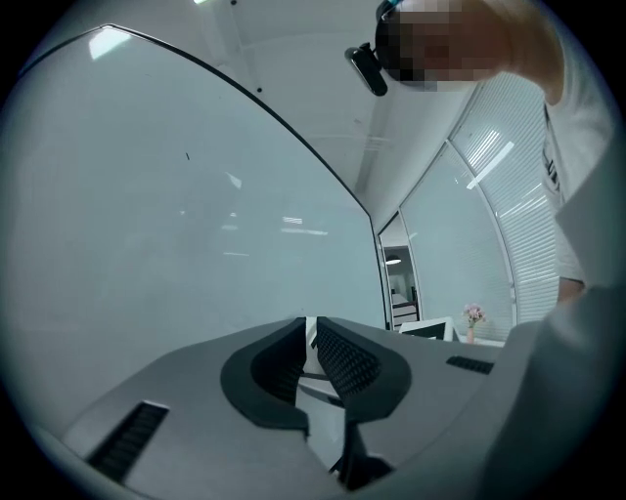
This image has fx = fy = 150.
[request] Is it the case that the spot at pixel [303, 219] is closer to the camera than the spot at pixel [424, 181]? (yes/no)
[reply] Yes
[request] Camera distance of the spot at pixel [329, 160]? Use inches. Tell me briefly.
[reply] 90.7 inches.
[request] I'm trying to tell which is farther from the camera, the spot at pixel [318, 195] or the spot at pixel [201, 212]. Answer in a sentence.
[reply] The spot at pixel [318, 195] lies farther out.
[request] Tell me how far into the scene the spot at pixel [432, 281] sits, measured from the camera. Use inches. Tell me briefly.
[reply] 51.6 inches, roughly.
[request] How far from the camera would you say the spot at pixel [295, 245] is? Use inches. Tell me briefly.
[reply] Approximately 9.9 inches.
